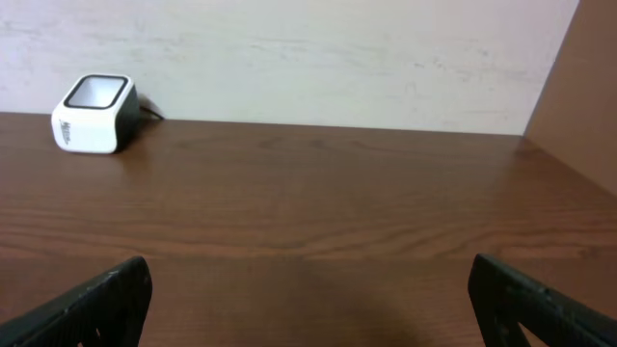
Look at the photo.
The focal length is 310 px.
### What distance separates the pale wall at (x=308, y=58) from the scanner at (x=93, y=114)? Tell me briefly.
I get 349 millimetres.

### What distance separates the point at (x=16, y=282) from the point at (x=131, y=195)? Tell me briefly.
I get 140 millimetres.

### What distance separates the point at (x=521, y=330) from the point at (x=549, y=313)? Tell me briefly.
I get 21 millimetres.

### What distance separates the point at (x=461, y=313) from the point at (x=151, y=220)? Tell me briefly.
I get 330 millimetres.

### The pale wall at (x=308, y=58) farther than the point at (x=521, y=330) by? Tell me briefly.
473 millimetres.

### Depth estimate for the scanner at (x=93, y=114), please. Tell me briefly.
The depth is 442 millimetres.

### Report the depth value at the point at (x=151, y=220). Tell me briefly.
352 millimetres, roughly.

